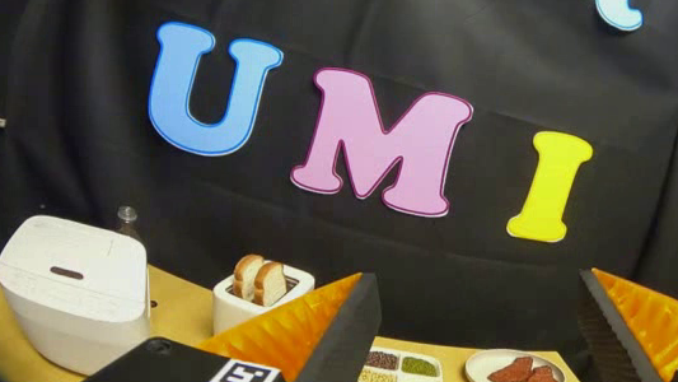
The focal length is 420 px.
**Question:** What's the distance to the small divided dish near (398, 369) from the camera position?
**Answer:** 71.8 cm.

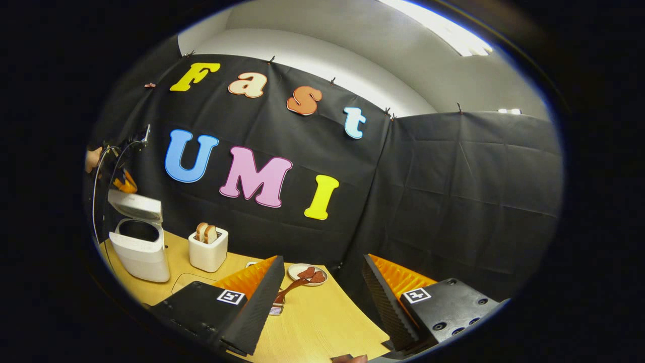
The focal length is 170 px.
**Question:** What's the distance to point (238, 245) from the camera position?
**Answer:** 78.6 cm.

